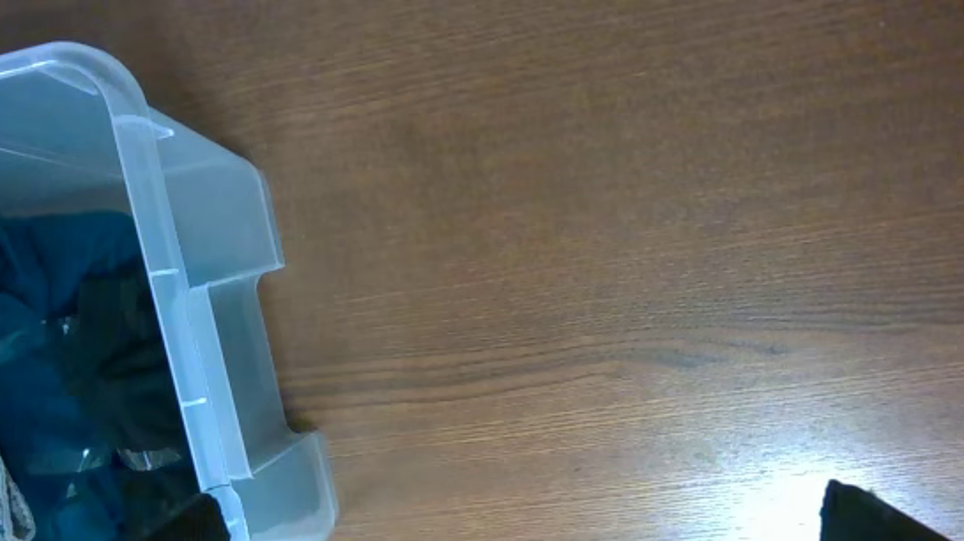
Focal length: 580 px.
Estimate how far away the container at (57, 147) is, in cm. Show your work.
True size ≈ 27.8 cm
Edge pixels: (13, 53), (332, 524)
Size in pixels = sqrt((332 - 13)^2 + (524 - 53)^2) = 569 px
Distance = focal length * true size / size in pixels = 580 * 27.8 / 569 = 28.3 cm
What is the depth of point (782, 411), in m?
0.34
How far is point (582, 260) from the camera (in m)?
0.34
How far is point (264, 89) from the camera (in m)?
0.34
